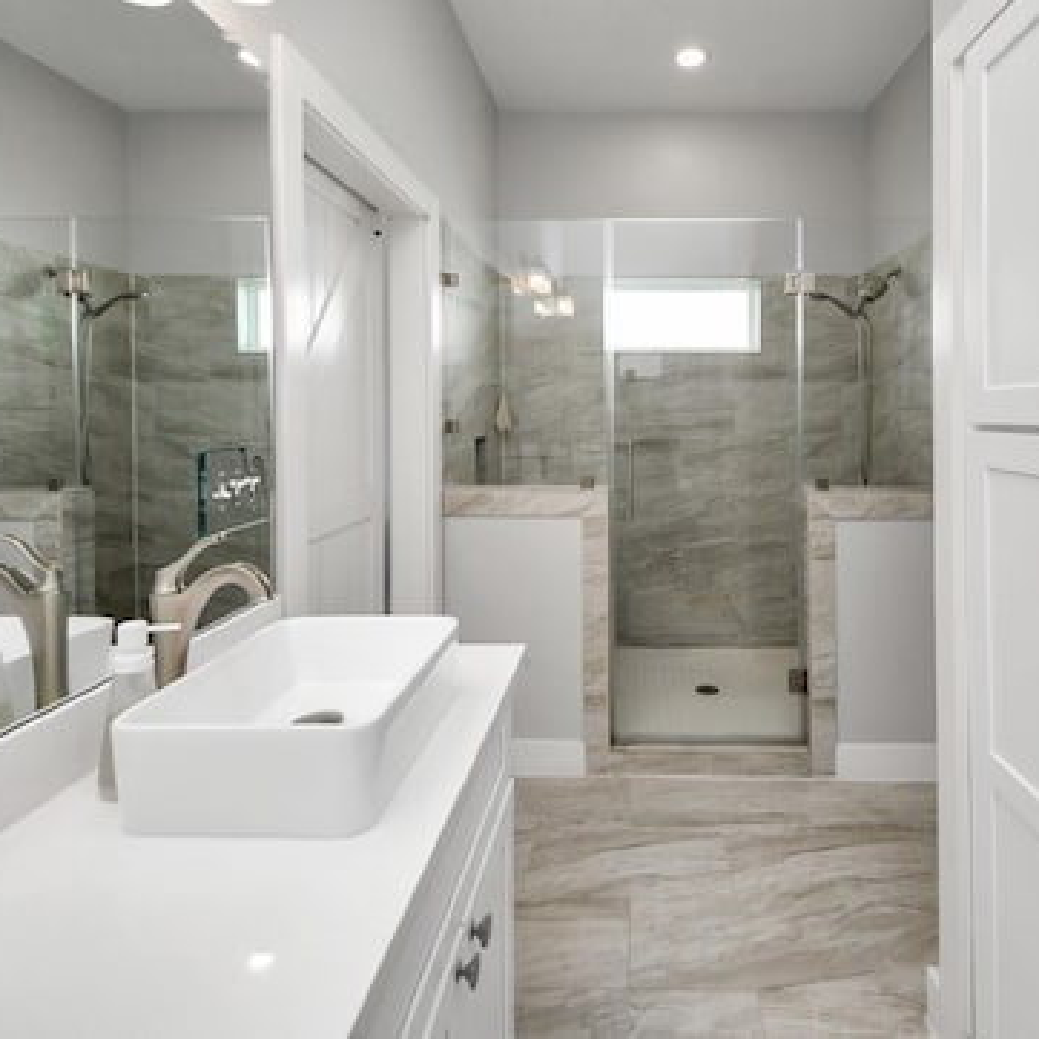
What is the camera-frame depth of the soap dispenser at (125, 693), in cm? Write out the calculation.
Opposite edges: (133, 619), (116, 798)
Actual size across the line of sight ≈ 23.1 cm
Size in pixels = √((133 − 116)² + (798 − 619)²) = 180 px
Focal length ≈ 780 px
Depth = focal length × actual size / size in pixels = 780 × 23.1 / 180 = 100.1 cm
